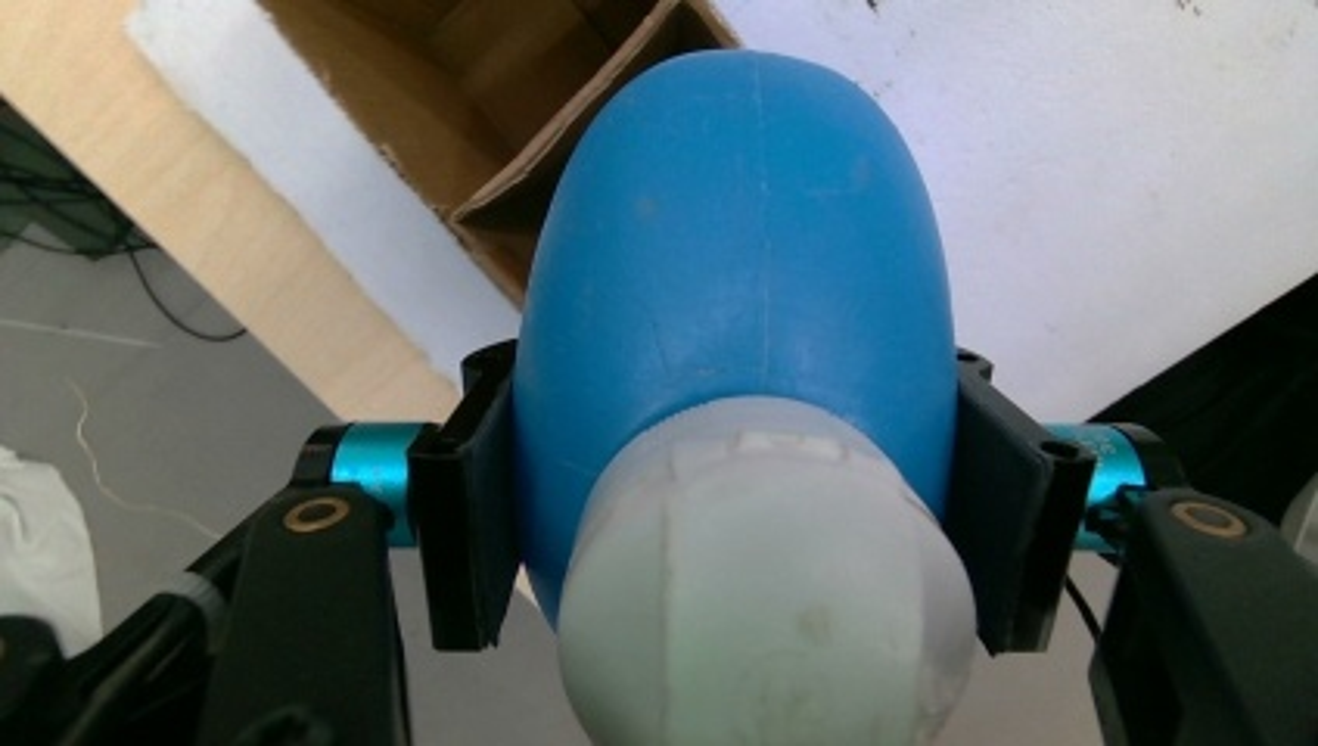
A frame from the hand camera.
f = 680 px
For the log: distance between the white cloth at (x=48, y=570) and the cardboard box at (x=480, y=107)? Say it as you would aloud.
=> sixty-three inches
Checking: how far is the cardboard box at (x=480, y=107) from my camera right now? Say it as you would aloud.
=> fourteen inches
